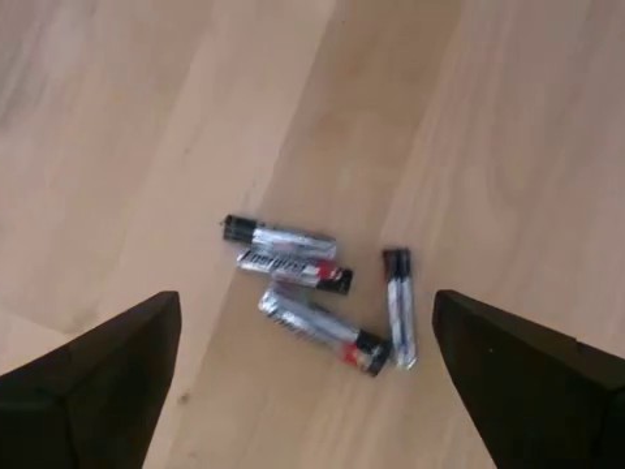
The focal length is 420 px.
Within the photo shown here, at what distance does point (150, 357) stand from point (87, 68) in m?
0.14

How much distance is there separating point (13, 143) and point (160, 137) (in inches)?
2.44

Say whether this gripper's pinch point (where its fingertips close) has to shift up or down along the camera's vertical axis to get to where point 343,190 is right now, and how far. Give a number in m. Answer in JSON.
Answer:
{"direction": "up", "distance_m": 0.037}

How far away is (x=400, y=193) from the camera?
0.16 meters

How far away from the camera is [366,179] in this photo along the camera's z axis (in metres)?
0.16

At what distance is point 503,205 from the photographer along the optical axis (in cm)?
16.4

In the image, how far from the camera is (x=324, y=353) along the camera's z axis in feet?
0.52

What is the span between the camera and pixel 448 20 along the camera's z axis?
168mm

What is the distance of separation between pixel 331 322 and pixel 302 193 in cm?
5.0

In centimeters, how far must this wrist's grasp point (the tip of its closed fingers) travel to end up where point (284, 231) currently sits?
5.3

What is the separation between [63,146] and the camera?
162 millimetres

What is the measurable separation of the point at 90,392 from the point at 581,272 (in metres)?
0.17

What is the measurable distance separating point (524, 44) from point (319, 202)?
0.325 feet

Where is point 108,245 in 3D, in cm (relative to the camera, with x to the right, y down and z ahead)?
(-8.0, 0.4, 16.0)

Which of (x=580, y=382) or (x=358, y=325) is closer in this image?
(x=580, y=382)

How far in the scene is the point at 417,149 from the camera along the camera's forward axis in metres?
0.17

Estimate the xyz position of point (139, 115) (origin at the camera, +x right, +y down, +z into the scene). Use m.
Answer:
(-0.069, -0.048, 0.164)

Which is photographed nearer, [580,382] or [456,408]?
[580,382]

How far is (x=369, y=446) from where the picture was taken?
156 millimetres

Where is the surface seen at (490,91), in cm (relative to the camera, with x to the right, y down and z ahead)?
(6.7, -5.4, 16.7)

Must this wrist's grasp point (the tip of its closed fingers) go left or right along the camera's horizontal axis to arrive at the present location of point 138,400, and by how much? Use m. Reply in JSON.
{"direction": "left", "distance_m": 0.034}

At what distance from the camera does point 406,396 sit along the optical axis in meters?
0.16

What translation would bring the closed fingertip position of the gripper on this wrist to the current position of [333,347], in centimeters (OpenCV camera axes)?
(0.7, 2.1, 4.5)

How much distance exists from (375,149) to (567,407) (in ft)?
0.37

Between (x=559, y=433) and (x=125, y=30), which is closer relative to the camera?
(x=559, y=433)
